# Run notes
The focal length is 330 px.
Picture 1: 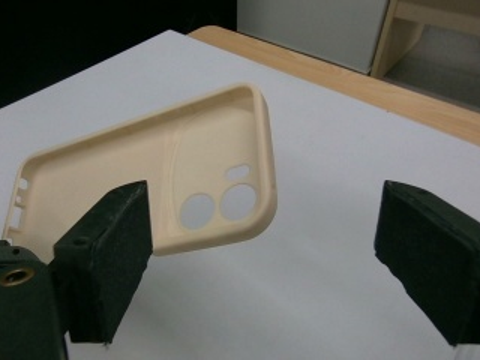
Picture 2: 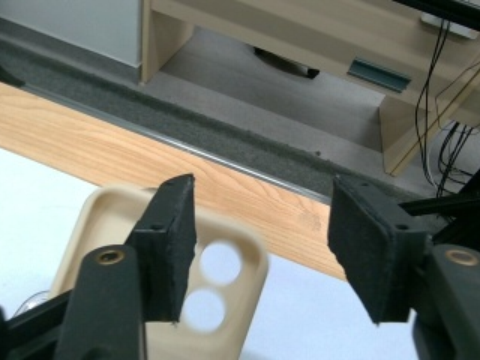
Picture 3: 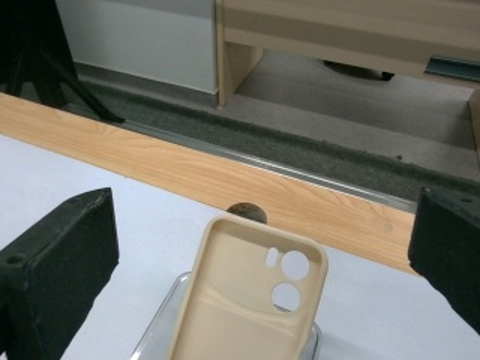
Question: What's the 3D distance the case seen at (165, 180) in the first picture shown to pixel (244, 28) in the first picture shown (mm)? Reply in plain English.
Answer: They're about 1814 mm apart.

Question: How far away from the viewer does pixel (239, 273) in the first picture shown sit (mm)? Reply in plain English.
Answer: Looks like 263 mm.

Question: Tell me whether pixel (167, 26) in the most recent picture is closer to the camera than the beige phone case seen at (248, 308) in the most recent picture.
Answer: nope

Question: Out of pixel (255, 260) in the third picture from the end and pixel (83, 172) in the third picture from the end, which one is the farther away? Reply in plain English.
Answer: Pixel (255, 260) in the third picture from the end.

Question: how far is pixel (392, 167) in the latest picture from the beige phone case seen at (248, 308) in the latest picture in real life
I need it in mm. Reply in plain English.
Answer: The distance is about 1304 mm.

